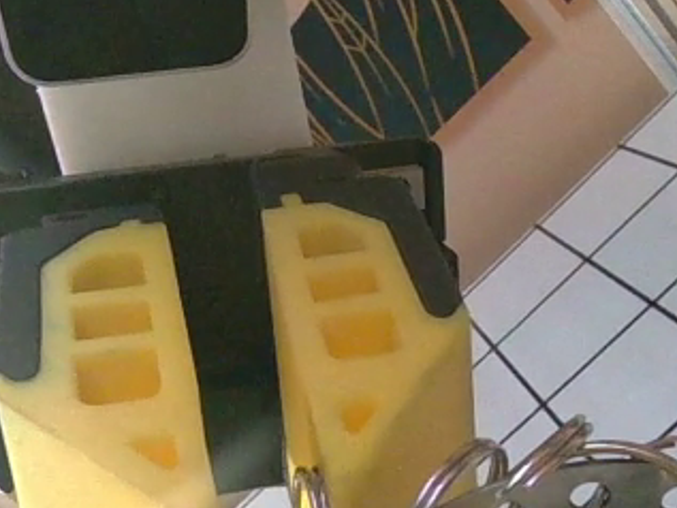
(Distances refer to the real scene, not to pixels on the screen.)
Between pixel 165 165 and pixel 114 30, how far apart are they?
0.03 meters

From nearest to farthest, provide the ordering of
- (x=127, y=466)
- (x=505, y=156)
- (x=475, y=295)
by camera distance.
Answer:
(x=127, y=466) → (x=475, y=295) → (x=505, y=156)

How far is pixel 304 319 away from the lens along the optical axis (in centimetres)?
11.8

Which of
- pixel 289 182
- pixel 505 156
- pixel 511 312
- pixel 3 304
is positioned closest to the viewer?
pixel 3 304

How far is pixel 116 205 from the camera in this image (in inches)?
6.03

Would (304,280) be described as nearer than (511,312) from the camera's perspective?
Yes

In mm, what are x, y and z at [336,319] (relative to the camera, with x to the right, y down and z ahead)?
(0, 9, 119)

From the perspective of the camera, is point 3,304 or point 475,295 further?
point 475,295

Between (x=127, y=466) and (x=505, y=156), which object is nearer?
(x=127, y=466)

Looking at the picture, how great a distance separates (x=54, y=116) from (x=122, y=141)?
0.01 metres

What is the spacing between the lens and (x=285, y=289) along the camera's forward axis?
123mm

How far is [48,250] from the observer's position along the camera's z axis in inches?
5.23

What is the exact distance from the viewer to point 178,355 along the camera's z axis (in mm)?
112

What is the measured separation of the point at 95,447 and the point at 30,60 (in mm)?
80

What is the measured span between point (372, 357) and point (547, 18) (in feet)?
2.39

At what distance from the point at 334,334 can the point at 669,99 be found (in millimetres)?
708

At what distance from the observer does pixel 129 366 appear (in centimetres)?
11.2

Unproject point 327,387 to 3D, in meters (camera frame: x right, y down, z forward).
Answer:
(-0.001, 0.017, 0.106)

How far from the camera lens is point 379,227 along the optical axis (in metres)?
0.14

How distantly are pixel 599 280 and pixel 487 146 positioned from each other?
0.21m

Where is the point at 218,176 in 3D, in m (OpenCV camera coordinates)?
(-0.022, -0.014, 0.157)

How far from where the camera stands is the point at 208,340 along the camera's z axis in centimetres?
16.4

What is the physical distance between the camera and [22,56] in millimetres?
148
